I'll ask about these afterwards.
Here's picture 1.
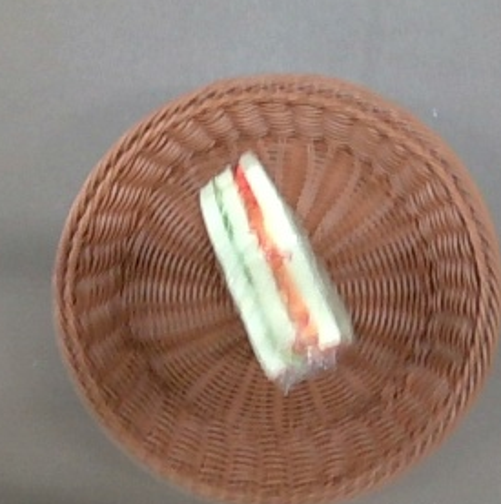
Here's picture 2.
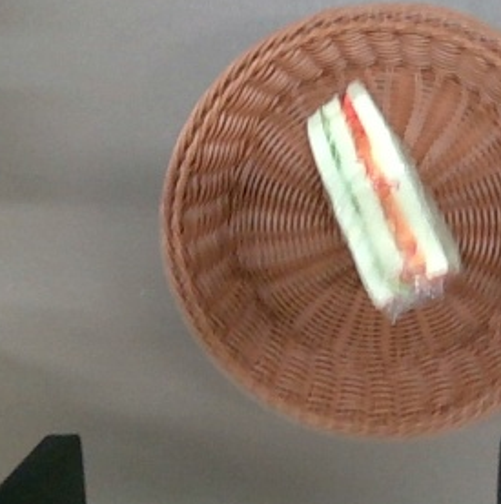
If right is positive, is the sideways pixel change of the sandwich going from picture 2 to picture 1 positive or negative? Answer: negative
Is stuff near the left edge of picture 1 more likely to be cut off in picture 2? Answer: no
